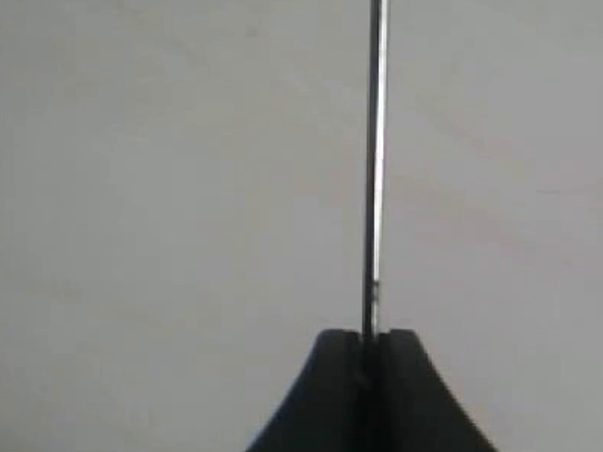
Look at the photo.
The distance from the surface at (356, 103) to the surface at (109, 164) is 0.11 m.
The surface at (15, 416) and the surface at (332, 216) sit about 0.15 m from each other.
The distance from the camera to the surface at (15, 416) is 0.32 m.
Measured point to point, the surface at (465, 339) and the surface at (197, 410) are 0.11 m apart.
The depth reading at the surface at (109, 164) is 0.32 m.
